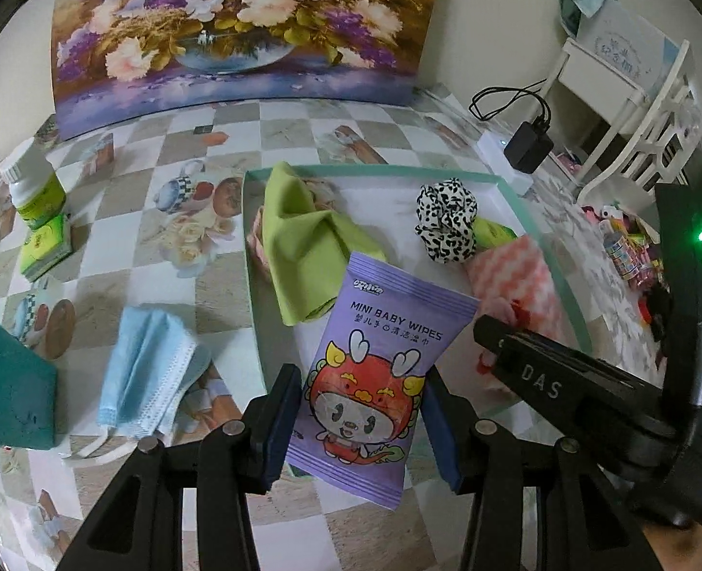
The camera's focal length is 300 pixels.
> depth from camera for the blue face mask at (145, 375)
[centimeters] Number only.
14.8
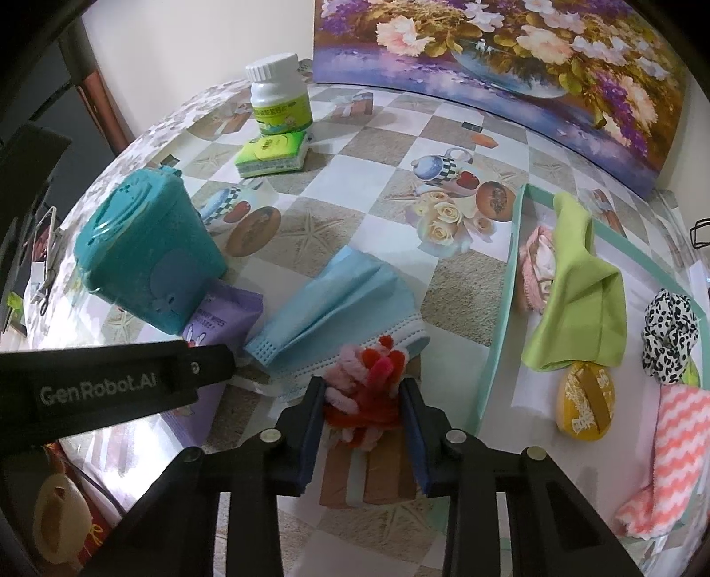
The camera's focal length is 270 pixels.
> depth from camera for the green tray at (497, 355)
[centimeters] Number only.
12.0
